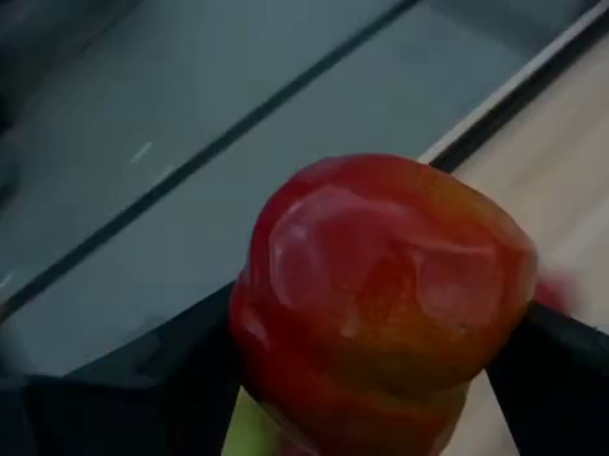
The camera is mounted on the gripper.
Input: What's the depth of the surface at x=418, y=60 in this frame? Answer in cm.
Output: approximately 165.1 centimetres
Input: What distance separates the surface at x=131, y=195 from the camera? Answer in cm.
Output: approximately 161.9 centimetres
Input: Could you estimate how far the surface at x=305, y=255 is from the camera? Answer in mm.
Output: approximately 70 millimetres
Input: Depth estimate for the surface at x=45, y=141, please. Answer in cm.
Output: approximately 187.0 centimetres
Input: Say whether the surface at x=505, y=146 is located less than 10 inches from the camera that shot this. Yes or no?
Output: no
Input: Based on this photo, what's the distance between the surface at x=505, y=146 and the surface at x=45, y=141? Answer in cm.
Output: approximately 198.8 centimetres
